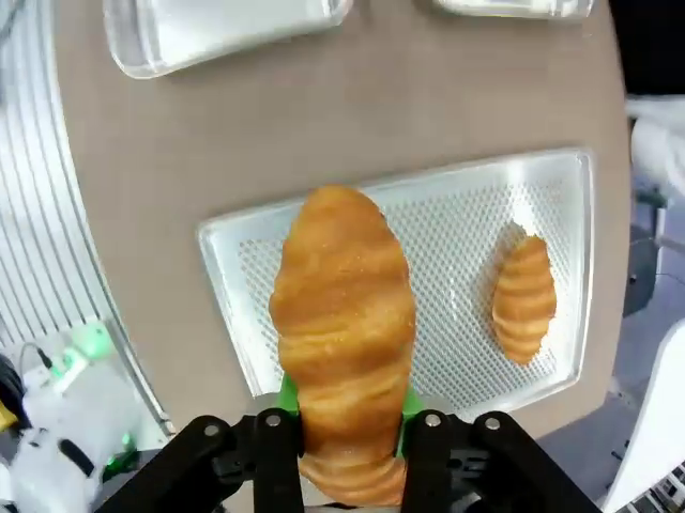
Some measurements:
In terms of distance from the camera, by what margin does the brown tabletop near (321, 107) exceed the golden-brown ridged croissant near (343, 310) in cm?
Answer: roughly 21.1 cm
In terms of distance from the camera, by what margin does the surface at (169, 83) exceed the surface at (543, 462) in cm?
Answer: roughly 20.8 cm
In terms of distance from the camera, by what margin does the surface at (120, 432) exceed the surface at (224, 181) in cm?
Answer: roughly 14.7 cm
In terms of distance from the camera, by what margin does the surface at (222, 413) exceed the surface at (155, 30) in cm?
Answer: roughly 13.4 cm
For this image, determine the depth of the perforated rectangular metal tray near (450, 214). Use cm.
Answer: roughly 35.9 cm
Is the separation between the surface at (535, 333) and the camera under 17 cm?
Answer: no
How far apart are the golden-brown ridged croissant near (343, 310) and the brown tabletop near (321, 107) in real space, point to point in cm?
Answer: roughly 25.8 cm
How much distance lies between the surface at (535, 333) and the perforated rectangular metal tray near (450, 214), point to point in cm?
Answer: roughly 15.4 cm
